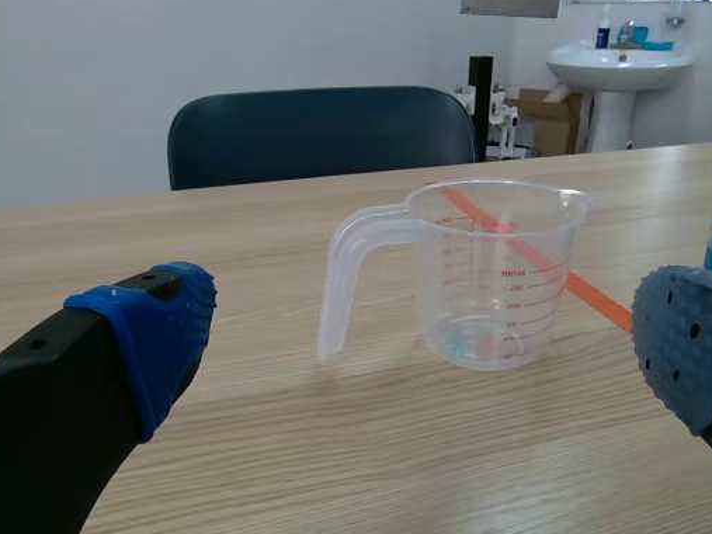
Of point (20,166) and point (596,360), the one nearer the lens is point (596,360).
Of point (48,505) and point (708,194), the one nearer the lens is point (48,505).
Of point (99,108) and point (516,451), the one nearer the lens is point (516,451).
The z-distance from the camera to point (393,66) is 178 centimeters.
